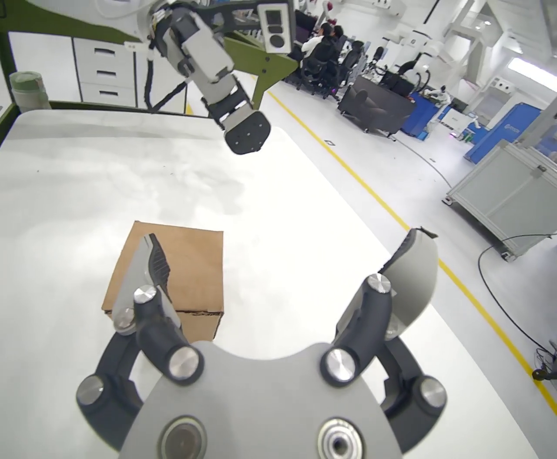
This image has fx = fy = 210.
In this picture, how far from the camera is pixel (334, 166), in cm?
222.4cm or so.
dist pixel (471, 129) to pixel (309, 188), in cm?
It's about 721.2cm.
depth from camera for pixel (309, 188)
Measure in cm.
Estimated at 44.9cm.
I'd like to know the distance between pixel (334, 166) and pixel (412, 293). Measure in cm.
Around 234.0cm, point to point.
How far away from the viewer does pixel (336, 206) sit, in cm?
It's 43.6cm away.
